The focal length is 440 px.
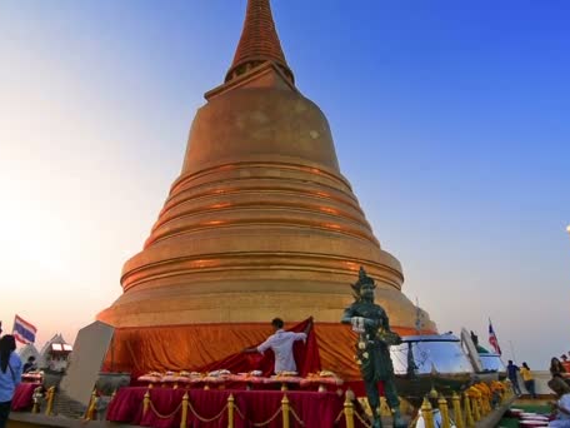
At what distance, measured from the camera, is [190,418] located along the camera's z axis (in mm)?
5538

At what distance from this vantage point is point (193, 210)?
1147 cm

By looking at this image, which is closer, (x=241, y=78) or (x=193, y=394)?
(x=193, y=394)

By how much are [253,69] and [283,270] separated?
956 cm

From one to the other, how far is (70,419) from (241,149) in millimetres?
8456

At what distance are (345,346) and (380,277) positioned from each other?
3167 millimetres

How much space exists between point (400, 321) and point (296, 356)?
409 centimetres

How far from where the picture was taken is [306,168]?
1257cm

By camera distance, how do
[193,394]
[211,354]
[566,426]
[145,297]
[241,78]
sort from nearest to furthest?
1. [566,426]
2. [193,394]
3. [211,354]
4. [145,297]
5. [241,78]

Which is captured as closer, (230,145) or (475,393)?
(475,393)

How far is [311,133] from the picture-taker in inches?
544

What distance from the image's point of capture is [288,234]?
10.2m

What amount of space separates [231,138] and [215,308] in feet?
20.3

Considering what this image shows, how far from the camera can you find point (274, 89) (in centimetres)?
1449

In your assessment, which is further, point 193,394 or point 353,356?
point 353,356

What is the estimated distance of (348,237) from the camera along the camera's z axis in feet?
36.4

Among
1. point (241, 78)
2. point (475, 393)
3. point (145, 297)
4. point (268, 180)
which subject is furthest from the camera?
point (241, 78)

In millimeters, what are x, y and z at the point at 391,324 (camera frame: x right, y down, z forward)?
(2283, 2373, 9600)

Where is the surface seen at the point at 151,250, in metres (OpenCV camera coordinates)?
(-3.33, 0.92, 10.83)

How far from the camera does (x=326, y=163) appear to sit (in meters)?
13.7

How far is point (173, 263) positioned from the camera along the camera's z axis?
1031 cm

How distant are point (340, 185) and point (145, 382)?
812 centimetres

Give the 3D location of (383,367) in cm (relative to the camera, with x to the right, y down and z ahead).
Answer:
(104, 164, 478)
